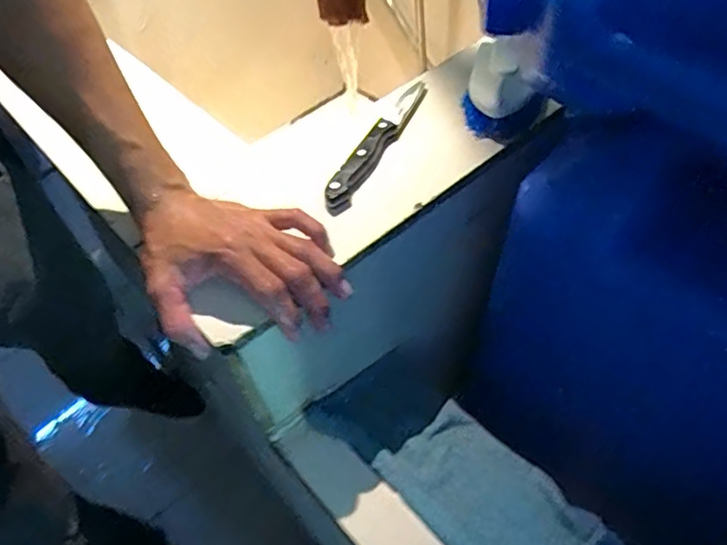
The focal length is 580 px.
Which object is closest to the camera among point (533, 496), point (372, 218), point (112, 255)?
point (533, 496)

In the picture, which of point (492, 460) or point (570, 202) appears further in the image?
point (492, 460)

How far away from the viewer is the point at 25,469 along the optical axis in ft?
2.088

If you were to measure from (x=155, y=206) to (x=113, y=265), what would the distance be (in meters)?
0.497

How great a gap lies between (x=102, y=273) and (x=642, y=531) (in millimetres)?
754

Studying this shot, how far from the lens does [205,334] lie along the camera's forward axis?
394 mm

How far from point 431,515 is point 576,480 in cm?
15.8

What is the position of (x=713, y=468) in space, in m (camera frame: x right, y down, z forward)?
(0.279, 0.156, 0.458)

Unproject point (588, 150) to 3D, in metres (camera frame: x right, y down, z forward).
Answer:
(0.152, -0.082, 0.390)

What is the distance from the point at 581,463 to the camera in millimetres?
513

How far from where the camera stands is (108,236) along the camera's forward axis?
32.82 inches

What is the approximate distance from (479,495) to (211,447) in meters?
1.029

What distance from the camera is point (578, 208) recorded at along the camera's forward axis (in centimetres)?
41.9

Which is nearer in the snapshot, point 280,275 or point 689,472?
point 280,275

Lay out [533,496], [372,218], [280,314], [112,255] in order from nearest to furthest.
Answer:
[280,314] → [533,496] → [372,218] → [112,255]

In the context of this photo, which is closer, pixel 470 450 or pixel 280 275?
pixel 280 275

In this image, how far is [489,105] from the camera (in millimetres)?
485

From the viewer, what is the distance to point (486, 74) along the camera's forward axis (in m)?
0.479

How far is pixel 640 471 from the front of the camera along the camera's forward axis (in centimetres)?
48.5

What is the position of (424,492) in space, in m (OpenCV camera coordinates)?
(0.048, 0.174, 0.453)

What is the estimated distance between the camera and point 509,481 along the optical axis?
0.463 metres

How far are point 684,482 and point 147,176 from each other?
0.487 metres

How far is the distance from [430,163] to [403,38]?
1.477 ft
